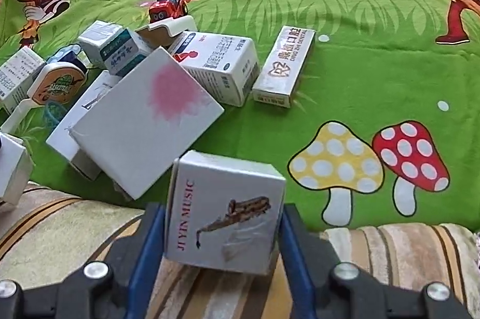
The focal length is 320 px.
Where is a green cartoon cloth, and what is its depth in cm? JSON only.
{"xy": [464, 88], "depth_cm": 20.7}
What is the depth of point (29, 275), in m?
0.12
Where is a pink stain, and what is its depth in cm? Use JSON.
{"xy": [176, 95], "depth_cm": 21.5}
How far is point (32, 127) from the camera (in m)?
0.30
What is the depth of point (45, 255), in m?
0.14
